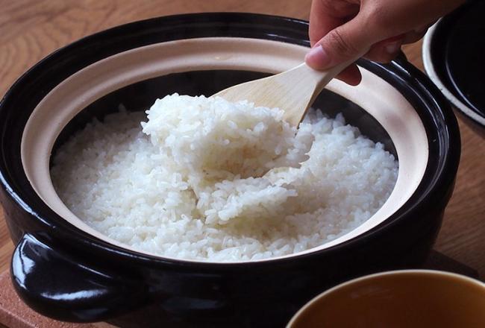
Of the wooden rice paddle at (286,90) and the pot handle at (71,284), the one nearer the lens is the pot handle.
